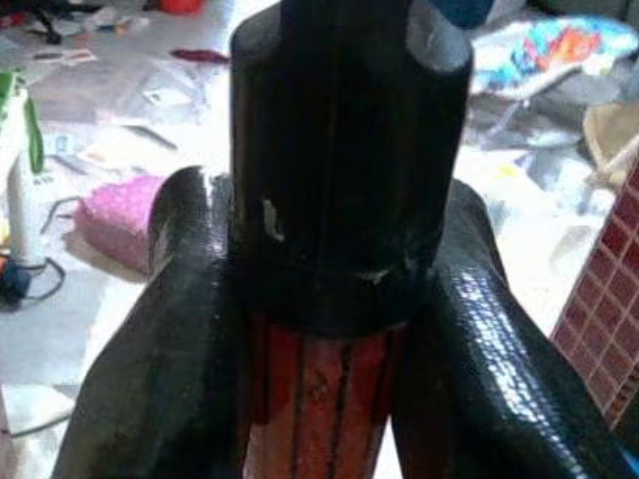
the depth at the spot at pixel (82, 219), in cm? Leave out the unit.
137.3
Range to the spot at pixel (356, 280), in cm? Leave out the unit.
6.6
At what distance from the camera does the spot at pixel (254, 321) appear, in cm? Leave out the unit.
7.3
What is the direct line distance between the spot at pixel (334, 316) and the spot at pixel (35, 399), in cm? Leave out the unit.
114.9
Going by depth from the camera, is the spot at pixel (43, 284) the nearer one relative to the spot at pixel (35, 399)? True or false?
false
Compared with the spot at pixel (334, 316), is the spot at pixel (24, 255) closer to the camera? True or false?
false
what is distance between the spot at pixel (24, 255) and the spot at pixel (82, 219)
In cm, please. Leave out the unit.
15.2
